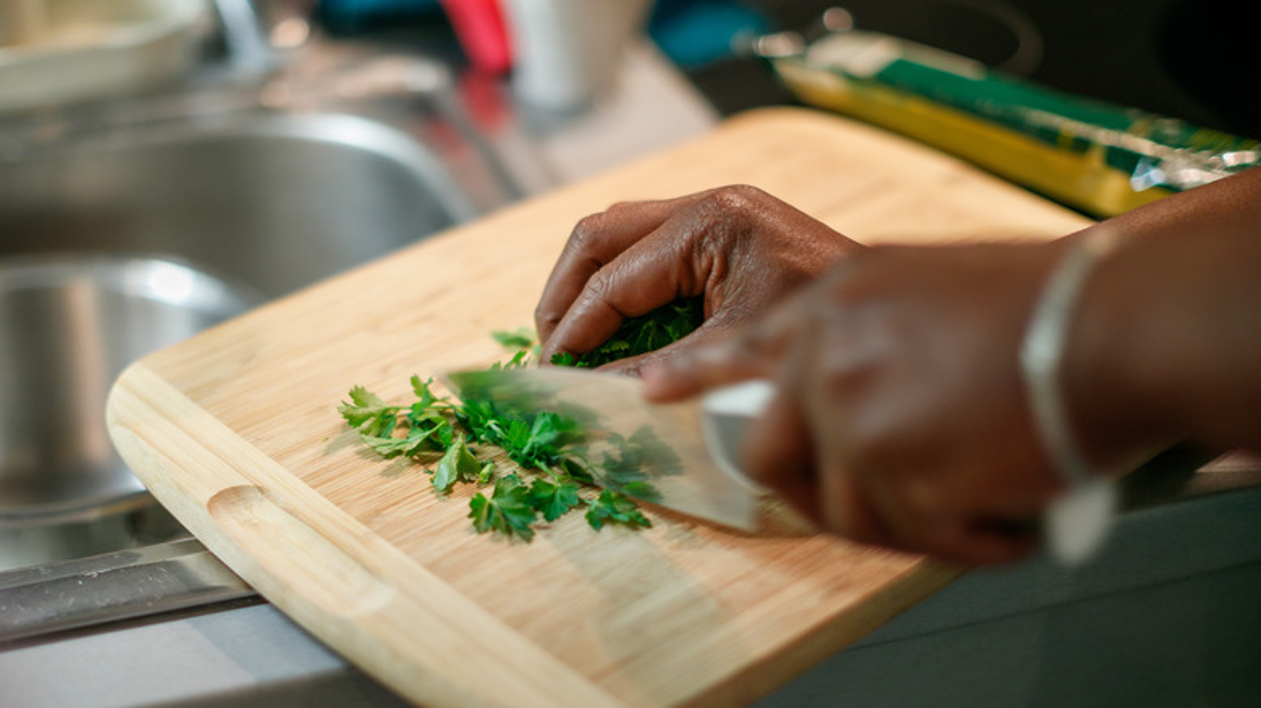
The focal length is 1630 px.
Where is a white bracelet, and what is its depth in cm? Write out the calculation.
Position in the image: (1050, 413)
Edges: (1069, 251), (1072, 561)
Size in the image = sqrt((1072 - 1069)**2 + (561 - 251)**2) = 310 px
Physical size ~ 7.0 cm
Distance = focal length * physical size / size in the image = 1630 * 7.0 / 310 = 36.8 cm
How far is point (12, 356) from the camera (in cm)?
73.0
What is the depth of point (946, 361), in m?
0.378
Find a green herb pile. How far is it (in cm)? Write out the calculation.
Position in the image: (526, 440)
Edges: (364, 443), (649, 430)
Size in the image = sqrt((649 - 364)**2 + (443 - 430)**2) = 285 px
Physical size ~ 9.0 cm
Distance = focal length * physical size / size in the image = 1630 * 9.0 / 285 = 51.5 cm
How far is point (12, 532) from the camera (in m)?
0.607
